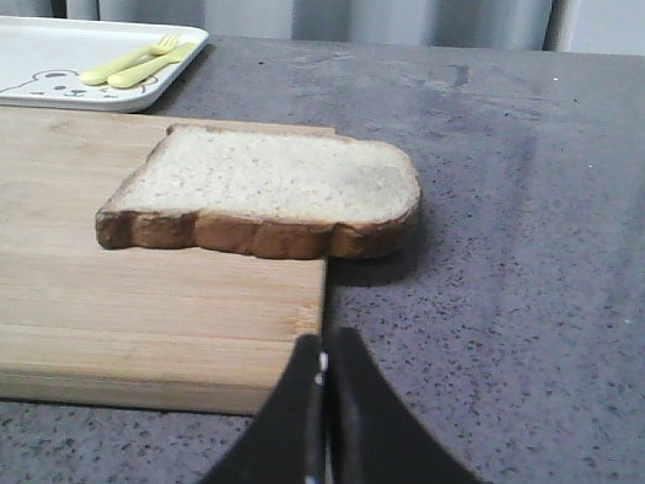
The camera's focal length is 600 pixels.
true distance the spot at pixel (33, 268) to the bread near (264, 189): 0.101 metres
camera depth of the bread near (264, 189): 0.279 metres
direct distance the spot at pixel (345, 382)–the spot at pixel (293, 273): 0.160 metres
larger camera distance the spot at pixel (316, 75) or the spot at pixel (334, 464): the spot at pixel (316, 75)
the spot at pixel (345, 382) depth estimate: 0.092 metres
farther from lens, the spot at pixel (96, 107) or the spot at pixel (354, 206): the spot at pixel (96, 107)
